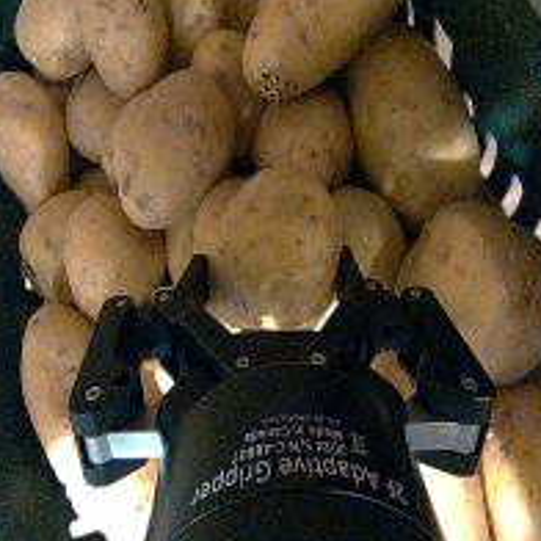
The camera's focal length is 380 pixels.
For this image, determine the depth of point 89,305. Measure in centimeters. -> 26.5
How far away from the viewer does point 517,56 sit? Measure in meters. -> 0.152
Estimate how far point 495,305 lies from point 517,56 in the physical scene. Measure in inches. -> 2.9
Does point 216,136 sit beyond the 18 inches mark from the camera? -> no
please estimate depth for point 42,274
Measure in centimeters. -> 30.1
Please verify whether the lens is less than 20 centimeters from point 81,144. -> no
